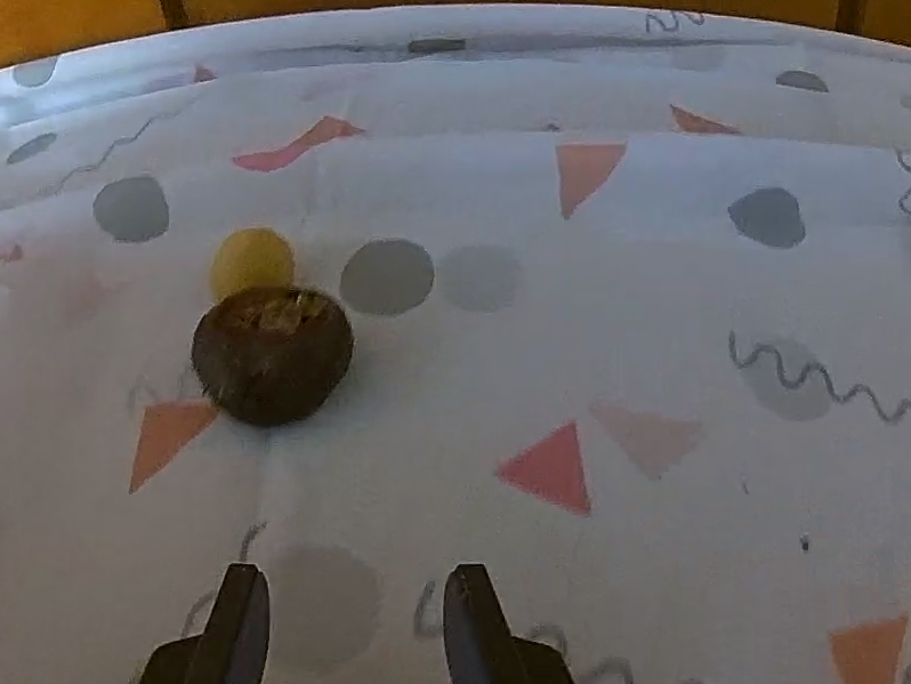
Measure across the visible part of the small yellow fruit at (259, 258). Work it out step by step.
Real size ≈ 2.6 cm
Edges: (211, 270), (293, 251)
Size in pixels = sqrt((293 - 211)^2 + (270 - 251)^2) = 84 px
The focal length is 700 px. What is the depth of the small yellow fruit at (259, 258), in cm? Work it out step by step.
Depth = focal length * real size / size in pixels = 700 * 2.6 / 84 = 21.7 cm
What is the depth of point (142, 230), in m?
0.25
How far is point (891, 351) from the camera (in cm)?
17.6
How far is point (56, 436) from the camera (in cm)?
19.5
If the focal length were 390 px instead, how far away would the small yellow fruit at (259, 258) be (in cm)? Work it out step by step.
Depth = focal length * real size / size in pixels = 390 * 2.6 / 84 = 12.1 cm
